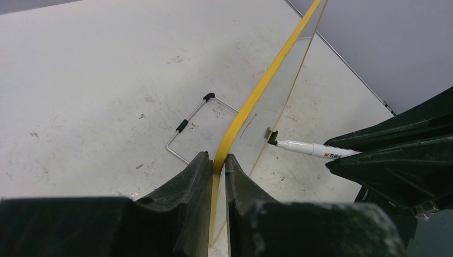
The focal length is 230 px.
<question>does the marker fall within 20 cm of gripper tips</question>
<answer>yes</answer>
